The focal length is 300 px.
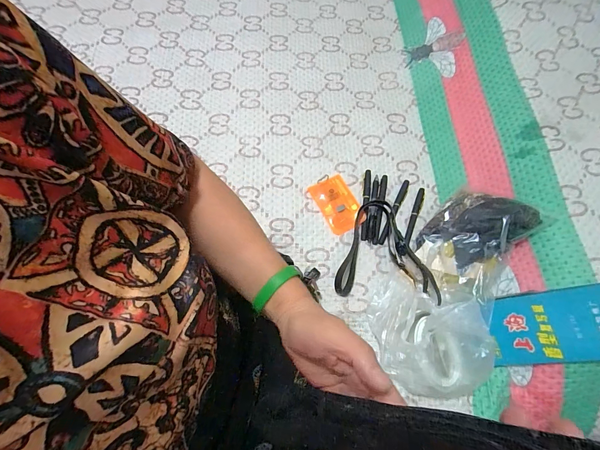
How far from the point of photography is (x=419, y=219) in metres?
0.58

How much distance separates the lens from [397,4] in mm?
774

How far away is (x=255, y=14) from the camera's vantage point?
739 mm

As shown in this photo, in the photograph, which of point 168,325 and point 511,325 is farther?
point 511,325

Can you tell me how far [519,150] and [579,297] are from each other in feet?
0.86

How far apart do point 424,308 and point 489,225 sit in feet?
0.56

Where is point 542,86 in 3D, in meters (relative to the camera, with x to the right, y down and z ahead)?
(0.456, -0.261, 0.570)

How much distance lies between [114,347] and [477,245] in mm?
500

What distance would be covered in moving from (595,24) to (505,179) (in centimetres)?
42.8

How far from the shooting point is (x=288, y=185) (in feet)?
1.90

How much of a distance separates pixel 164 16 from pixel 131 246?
29.27 inches

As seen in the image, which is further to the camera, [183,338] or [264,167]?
[264,167]

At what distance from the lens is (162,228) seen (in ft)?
0.72

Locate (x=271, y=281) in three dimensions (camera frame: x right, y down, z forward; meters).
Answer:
(-0.029, 0.058, 0.311)

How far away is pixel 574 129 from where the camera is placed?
53.2 cm

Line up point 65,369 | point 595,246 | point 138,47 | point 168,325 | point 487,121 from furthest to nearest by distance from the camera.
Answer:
point 138,47
point 487,121
point 595,246
point 168,325
point 65,369

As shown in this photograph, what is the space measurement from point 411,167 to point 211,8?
61.4cm

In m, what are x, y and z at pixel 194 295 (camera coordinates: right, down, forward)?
(-0.078, 0.052, 0.225)

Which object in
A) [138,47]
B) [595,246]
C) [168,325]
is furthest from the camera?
[138,47]

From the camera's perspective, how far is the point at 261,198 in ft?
1.83

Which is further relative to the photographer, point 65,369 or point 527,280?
point 527,280

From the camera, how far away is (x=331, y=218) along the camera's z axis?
0.56 meters

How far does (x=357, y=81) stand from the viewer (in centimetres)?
67.8
